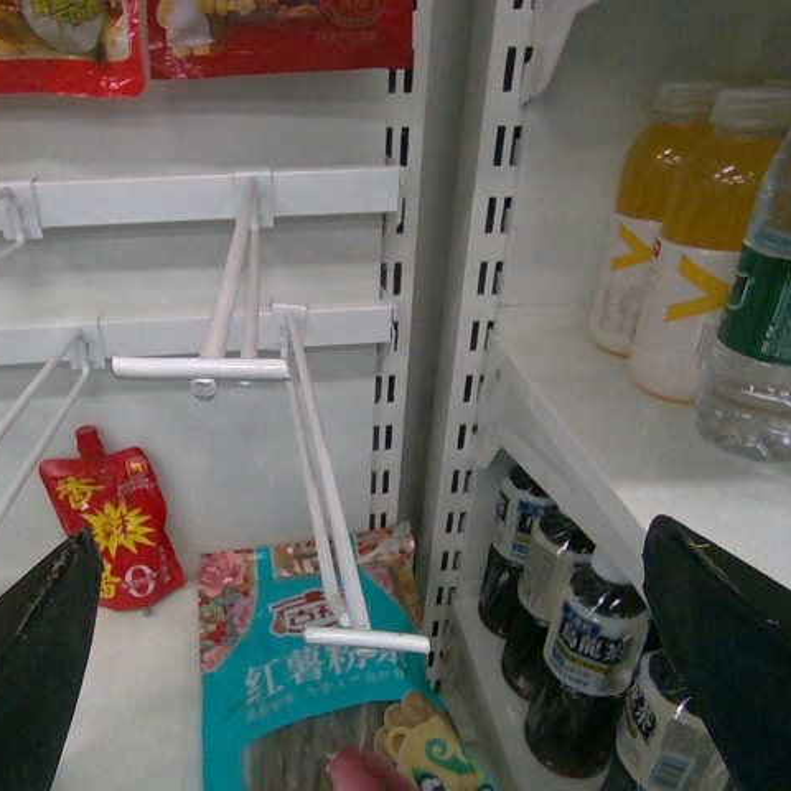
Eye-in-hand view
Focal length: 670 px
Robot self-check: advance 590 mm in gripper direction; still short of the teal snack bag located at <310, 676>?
No
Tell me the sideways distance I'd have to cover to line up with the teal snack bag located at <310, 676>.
8 mm to the left
